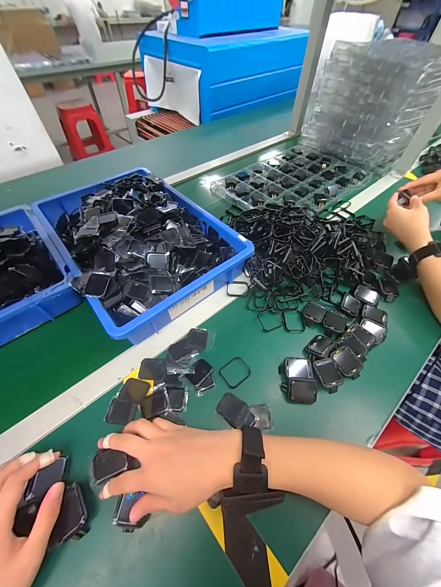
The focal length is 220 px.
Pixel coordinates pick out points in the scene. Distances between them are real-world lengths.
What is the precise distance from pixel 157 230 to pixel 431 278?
0.530 meters

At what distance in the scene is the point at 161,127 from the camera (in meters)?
1.335

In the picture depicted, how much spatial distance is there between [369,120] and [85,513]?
1076 millimetres

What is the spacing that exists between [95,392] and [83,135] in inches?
105.56

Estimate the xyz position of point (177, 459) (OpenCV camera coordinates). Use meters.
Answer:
(-0.047, 0.181, 0.243)

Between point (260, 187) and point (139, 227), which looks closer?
point (139, 227)

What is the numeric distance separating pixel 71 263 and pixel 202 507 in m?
0.414

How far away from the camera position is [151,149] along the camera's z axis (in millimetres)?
1103

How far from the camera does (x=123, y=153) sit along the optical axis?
1.040 m

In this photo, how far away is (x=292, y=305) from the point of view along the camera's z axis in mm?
433

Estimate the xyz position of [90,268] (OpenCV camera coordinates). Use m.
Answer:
(-0.224, -0.044, 0.382)

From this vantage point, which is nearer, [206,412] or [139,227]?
[206,412]

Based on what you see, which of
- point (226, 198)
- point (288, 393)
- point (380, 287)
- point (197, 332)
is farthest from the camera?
point (226, 198)

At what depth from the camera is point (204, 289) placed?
1.346 ft

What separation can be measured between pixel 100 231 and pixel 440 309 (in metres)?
0.639

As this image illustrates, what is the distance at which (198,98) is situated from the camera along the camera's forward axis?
3.571 ft

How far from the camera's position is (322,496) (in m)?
0.229

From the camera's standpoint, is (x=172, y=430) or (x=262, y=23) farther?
(x=262, y=23)

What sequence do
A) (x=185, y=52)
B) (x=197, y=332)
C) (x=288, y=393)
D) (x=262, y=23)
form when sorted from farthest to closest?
(x=262, y=23), (x=185, y=52), (x=197, y=332), (x=288, y=393)

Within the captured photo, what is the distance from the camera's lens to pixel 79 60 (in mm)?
1605

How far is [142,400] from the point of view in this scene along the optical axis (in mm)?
330

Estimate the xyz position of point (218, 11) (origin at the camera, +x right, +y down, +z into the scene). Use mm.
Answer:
(-11, -1301, 1024)

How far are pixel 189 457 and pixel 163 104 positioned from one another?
1.638 m
